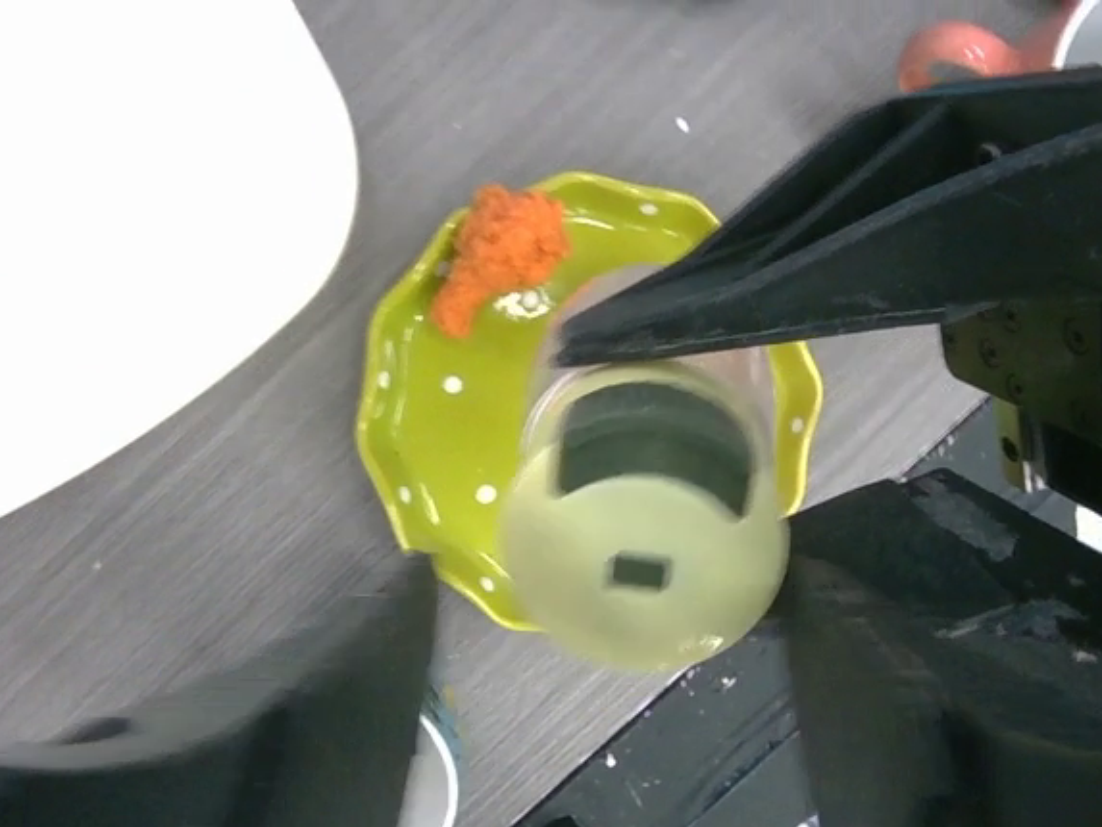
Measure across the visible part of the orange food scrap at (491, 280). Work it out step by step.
Real span ≈ 6.8 cm
Opposite edges: (460, 337), (541, 190)
Span in pixels = √((541 − 460)² + (337 − 190)²) = 168 px
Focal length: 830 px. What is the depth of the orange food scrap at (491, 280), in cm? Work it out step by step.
Distance from the camera = focal length × real span / span in pixels = 830 × 6.8 / 168 = 33.6 cm
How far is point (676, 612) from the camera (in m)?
0.134
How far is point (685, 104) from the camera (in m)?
0.361
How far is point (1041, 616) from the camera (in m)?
0.136
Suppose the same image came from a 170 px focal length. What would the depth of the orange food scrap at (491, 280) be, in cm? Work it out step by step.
Distance from the camera = focal length × real span / span in pixels = 170 × 6.8 / 168 = 6.9 cm
